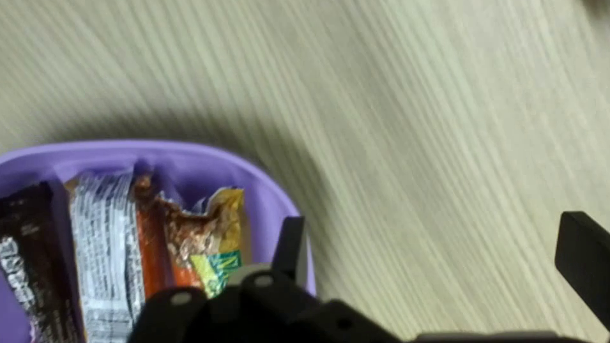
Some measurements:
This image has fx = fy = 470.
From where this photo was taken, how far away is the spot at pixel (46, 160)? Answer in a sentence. The spot at pixel (46, 160) lies at roughly 25.0 centimetres from the camera.
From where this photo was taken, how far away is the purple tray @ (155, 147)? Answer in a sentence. The purple tray @ (155, 147) lies at roughly 22.6 centimetres from the camera.
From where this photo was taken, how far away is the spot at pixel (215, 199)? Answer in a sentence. The spot at pixel (215, 199) lies at roughly 23.9 centimetres from the camera.
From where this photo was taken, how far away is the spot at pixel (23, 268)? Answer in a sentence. The spot at pixel (23, 268) lies at roughly 24.7 centimetres from the camera.
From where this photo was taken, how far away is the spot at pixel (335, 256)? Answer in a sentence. The spot at pixel (335, 256) lies at roughly 27.1 centimetres from the camera.
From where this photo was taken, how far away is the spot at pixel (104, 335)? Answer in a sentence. The spot at pixel (104, 335) lies at roughly 26.0 centimetres from the camera.
